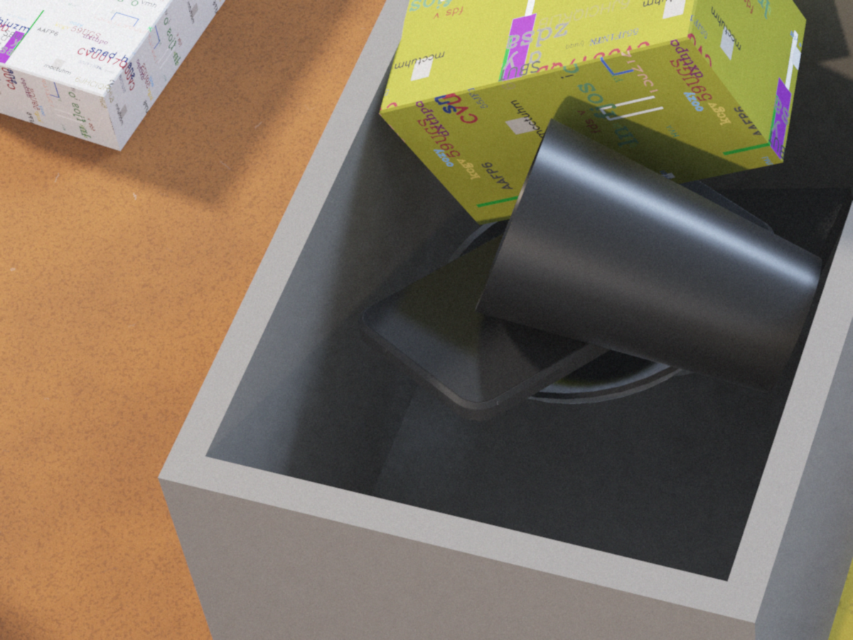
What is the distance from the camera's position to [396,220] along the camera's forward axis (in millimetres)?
1021

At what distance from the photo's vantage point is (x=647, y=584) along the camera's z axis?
0.831 m

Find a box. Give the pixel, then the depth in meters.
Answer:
(593, 82), 0.924 meters

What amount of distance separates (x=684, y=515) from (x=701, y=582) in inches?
8.40

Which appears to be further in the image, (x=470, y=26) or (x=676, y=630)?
(x=470, y=26)

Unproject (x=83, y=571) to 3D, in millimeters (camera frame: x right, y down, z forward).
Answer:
(-135, 99, 1060)

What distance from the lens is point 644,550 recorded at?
1.034m

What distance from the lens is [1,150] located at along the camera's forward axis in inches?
47.24

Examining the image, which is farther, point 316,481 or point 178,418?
point 178,418

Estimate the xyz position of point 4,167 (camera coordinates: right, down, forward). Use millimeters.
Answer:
(-187, -68, 1193)

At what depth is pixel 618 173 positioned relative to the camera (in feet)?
2.966

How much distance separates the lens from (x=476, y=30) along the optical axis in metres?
0.959

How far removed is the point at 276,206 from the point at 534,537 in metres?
0.352

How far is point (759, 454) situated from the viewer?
105.5 cm

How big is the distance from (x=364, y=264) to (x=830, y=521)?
0.642 feet

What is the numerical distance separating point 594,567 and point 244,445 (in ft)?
0.463

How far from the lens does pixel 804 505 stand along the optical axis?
86.8cm

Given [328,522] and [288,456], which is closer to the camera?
[328,522]
